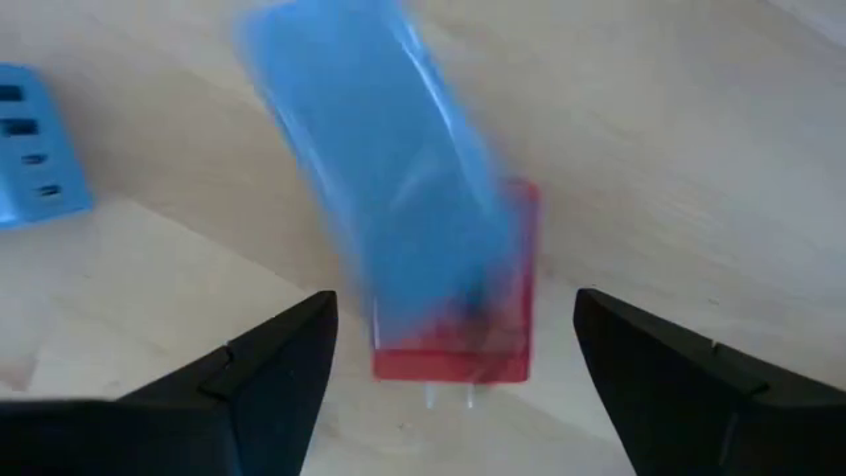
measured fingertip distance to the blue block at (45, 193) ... 13 cm
